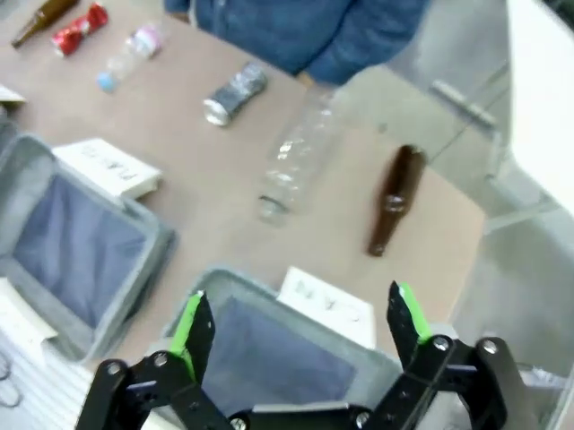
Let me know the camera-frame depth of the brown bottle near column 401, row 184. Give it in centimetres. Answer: 48.9 centimeters
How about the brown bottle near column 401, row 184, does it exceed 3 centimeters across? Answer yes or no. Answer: Yes
